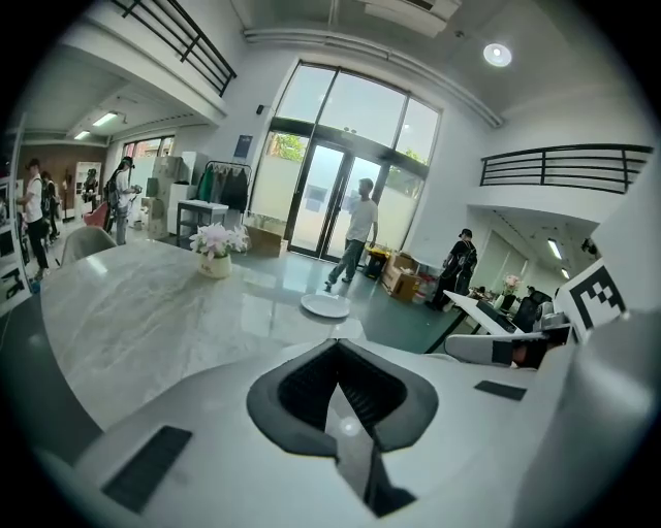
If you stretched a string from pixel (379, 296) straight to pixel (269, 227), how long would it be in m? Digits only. 2.56
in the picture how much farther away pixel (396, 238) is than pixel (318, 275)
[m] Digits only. 0.74
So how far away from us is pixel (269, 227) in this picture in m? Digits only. 3.08
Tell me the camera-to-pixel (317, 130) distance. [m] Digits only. 2.54
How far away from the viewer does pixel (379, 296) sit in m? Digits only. 2.52
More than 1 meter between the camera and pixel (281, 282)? No.
